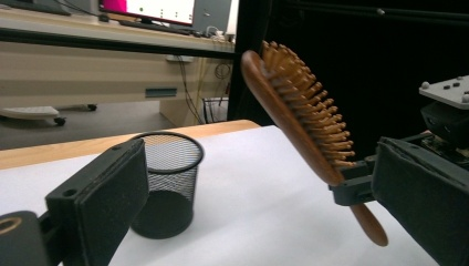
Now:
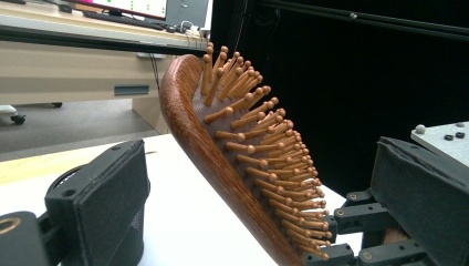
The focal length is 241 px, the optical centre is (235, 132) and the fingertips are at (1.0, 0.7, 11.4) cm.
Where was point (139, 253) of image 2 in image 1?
[188, 222]
